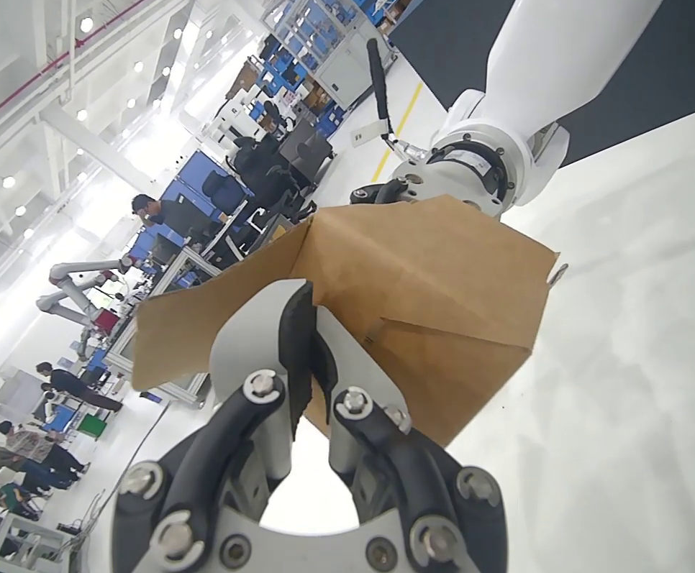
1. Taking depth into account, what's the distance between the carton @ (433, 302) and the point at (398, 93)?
4888 millimetres
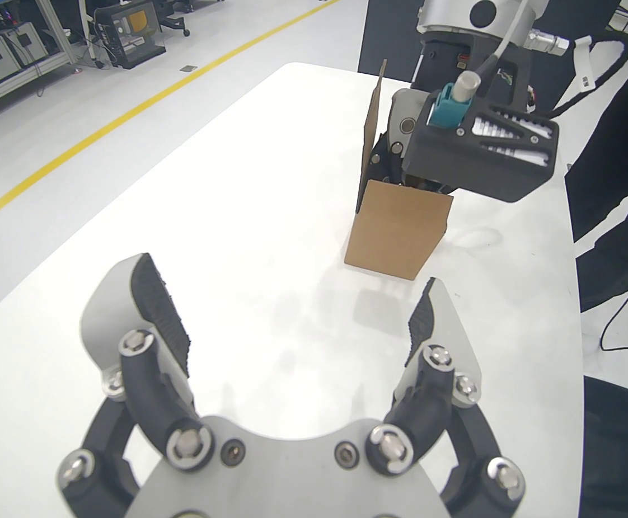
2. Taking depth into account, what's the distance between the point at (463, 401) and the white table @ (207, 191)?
387 millimetres
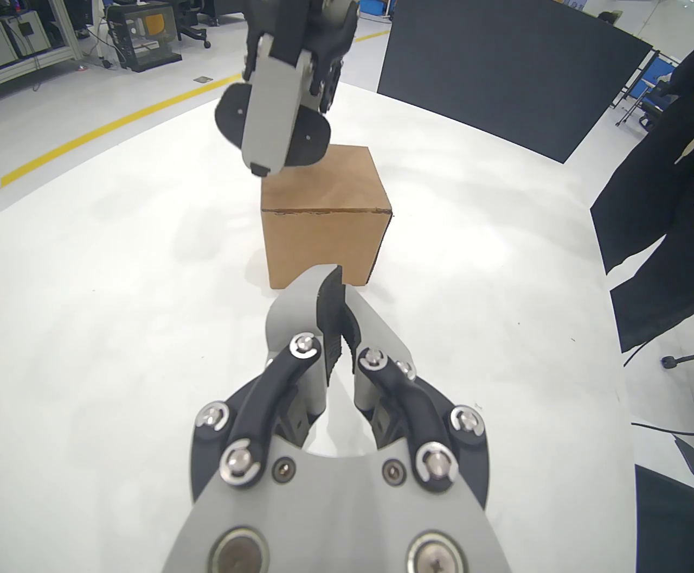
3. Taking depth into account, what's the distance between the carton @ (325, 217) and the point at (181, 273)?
139 millimetres
